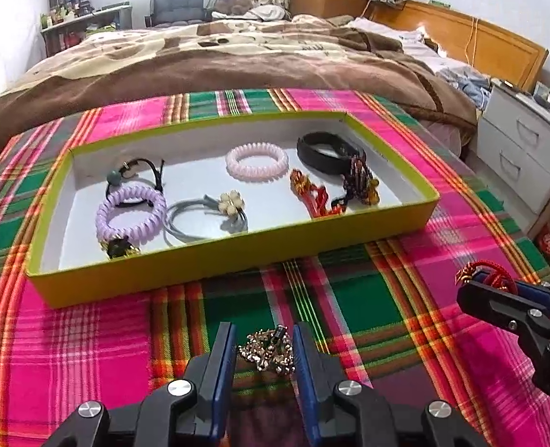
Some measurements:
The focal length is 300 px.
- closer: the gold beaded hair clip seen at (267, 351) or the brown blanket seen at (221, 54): the gold beaded hair clip
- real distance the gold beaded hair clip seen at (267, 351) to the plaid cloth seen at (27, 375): 0.142 m
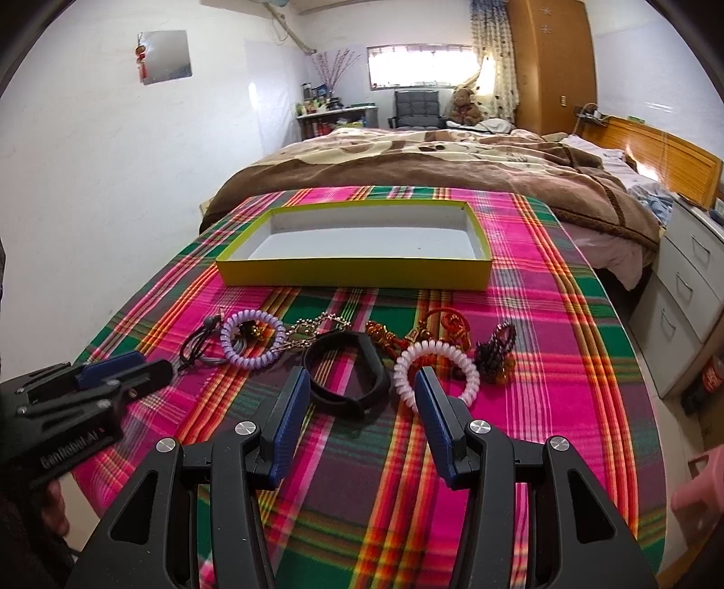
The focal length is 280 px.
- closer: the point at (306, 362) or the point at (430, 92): the point at (306, 362)
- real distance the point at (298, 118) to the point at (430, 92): 1.350 m
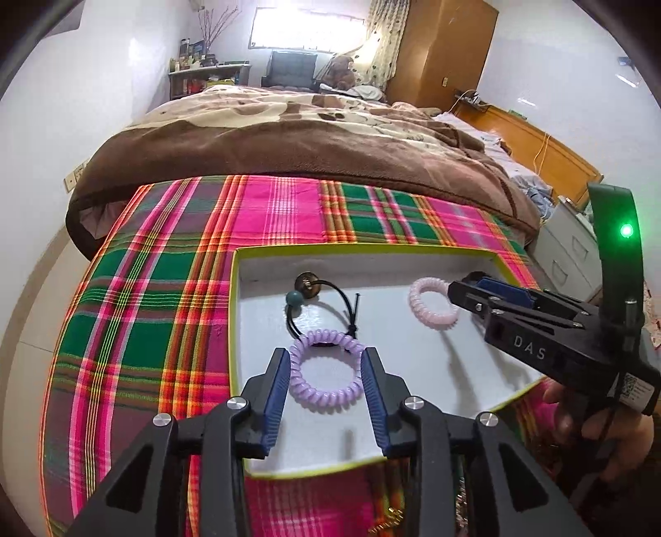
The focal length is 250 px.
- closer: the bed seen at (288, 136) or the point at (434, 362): the point at (434, 362)
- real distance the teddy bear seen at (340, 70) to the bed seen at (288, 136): 2.141 m
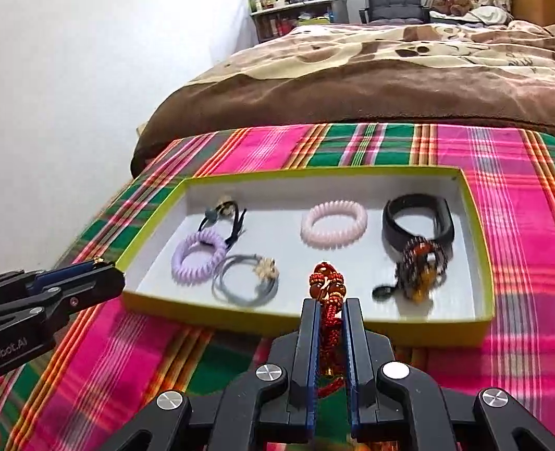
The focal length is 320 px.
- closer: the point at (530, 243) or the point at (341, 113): the point at (530, 243)
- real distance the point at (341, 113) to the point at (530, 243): 0.566 m
